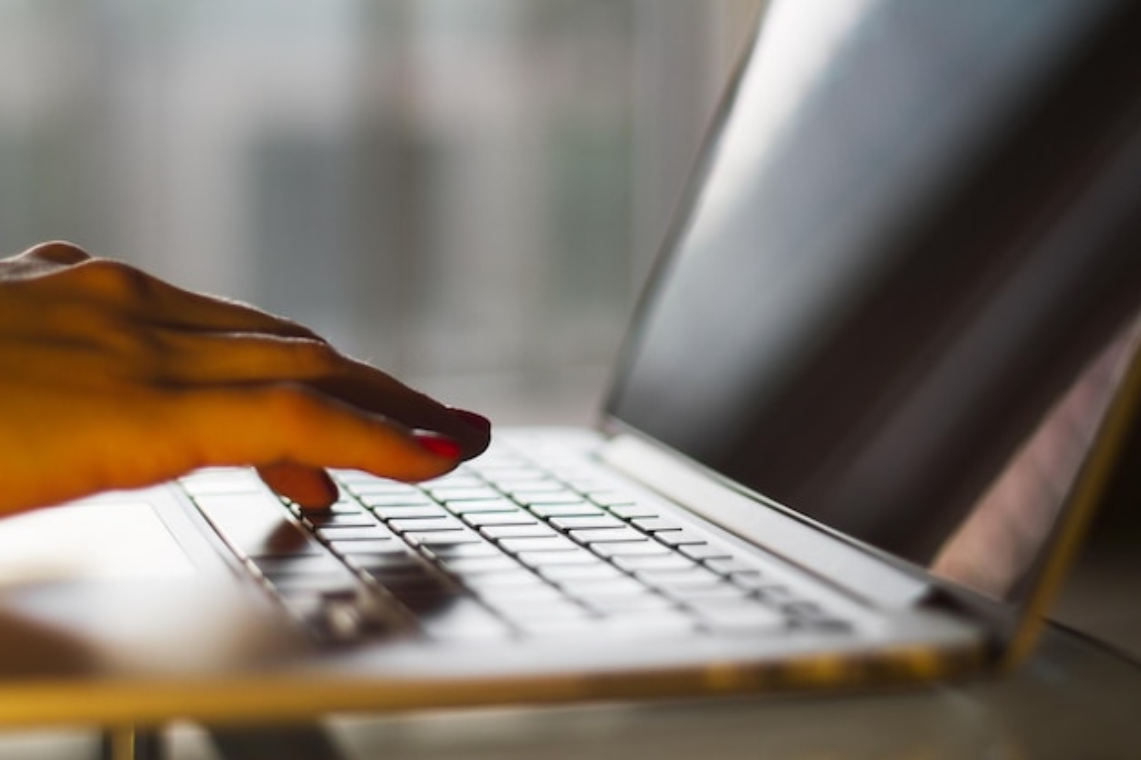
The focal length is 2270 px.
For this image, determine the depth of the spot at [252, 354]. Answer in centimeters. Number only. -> 60.4
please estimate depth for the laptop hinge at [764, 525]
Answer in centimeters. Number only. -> 61.5
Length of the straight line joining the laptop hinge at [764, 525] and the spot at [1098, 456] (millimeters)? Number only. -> 140
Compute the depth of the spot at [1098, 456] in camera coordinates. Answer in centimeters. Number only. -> 49.1
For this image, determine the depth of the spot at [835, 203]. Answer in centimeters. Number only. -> 67.7
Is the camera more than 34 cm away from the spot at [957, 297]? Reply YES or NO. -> YES.
